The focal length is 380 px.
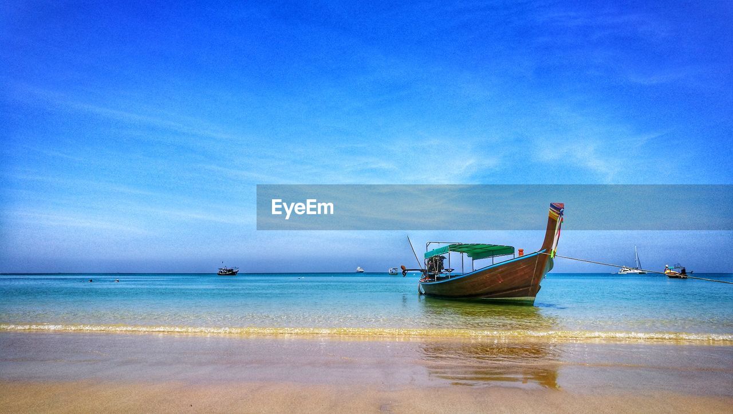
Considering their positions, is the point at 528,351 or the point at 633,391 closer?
the point at 633,391

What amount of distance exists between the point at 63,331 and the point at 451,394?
11.0 metres

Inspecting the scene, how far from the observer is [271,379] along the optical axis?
5.64m

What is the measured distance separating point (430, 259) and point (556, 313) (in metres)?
11.1

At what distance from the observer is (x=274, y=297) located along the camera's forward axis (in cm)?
2748

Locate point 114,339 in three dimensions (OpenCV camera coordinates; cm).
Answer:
(-602, 316, 902)

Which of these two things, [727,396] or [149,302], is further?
[149,302]

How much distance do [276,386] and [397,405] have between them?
178 centimetres

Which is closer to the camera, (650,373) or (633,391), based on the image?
(633,391)

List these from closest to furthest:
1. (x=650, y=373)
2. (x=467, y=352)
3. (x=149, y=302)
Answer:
(x=650, y=373) < (x=467, y=352) < (x=149, y=302)

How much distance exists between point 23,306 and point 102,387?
2000 centimetres

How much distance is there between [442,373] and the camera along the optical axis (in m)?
6.02

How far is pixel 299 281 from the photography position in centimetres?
7300

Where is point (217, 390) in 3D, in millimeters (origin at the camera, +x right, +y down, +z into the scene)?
(-1996, 2461, 5070)

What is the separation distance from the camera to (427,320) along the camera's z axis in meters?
14.0

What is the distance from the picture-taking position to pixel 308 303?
72.0 ft

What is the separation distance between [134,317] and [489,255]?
61.0 ft

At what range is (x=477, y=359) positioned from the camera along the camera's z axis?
6973mm

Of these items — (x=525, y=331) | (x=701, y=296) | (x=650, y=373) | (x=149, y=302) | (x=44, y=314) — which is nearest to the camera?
(x=650, y=373)

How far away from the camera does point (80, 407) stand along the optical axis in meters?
4.51

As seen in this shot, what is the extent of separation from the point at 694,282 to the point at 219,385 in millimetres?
87907

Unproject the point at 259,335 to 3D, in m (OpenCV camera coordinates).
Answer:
(-2.77, 3.31, 9.74)

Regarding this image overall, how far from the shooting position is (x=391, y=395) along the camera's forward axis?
4891 millimetres
